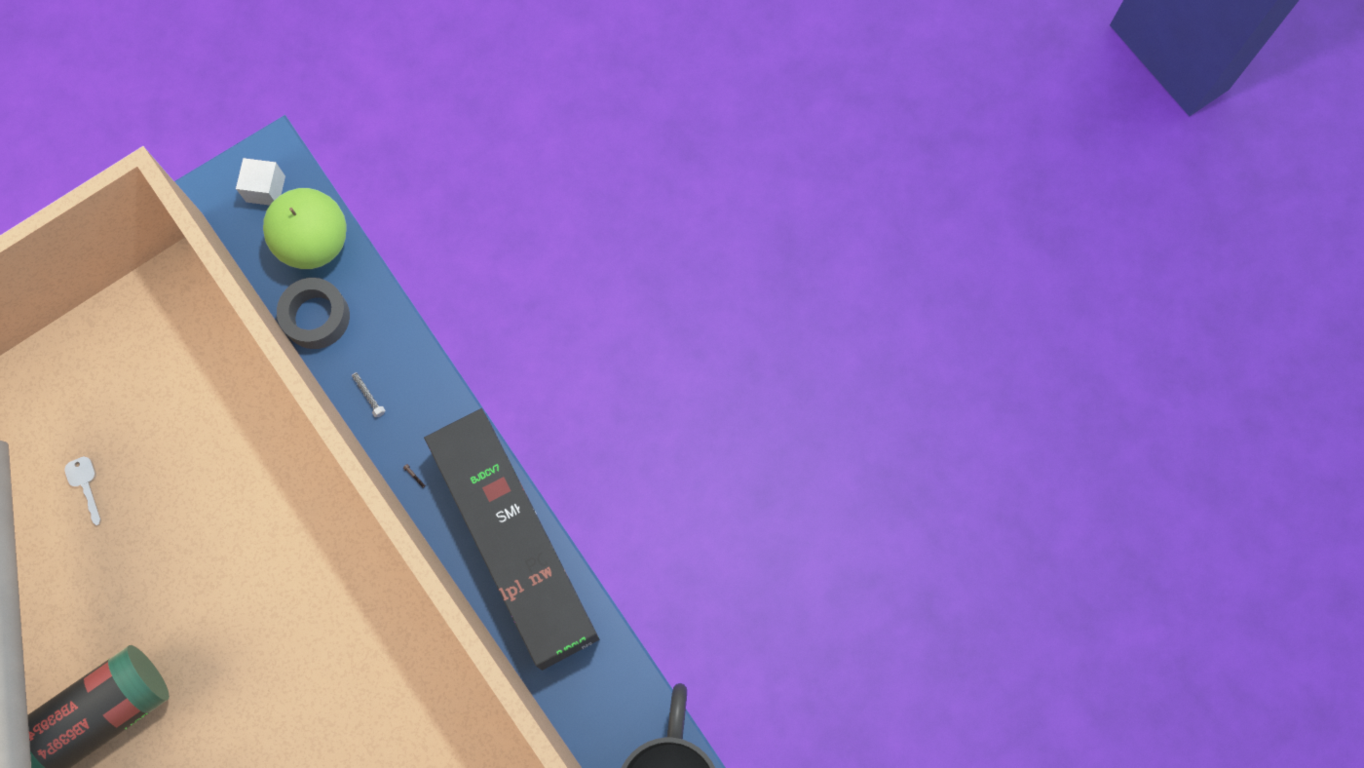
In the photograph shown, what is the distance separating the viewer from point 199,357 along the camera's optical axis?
1.044m

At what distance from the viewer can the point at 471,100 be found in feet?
6.630

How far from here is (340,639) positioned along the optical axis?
986 millimetres

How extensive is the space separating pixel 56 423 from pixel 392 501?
28.4 centimetres

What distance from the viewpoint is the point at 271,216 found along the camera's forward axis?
1.022 m

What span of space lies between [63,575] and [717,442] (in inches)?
39.78

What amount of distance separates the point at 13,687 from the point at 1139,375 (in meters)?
1.468

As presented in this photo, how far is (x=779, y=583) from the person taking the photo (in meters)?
1.827

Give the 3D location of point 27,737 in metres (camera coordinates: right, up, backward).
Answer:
(-0.431, -0.233, -0.915)

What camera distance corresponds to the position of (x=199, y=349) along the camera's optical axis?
3.429ft

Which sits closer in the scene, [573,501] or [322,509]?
[322,509]

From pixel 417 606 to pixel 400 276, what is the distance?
102.6cm

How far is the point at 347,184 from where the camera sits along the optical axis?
1986 millimetres

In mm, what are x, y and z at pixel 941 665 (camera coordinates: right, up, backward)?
(336, -364, -1797)

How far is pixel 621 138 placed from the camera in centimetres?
200.3

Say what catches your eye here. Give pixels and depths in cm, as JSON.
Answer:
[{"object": "box", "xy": [511, 540], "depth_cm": 96.4}, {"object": "bolt", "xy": [368, 396], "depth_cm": 103.1}]

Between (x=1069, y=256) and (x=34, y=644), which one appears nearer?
(x=34, y=644)

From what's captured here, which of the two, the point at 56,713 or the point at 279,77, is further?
the point at 279,77
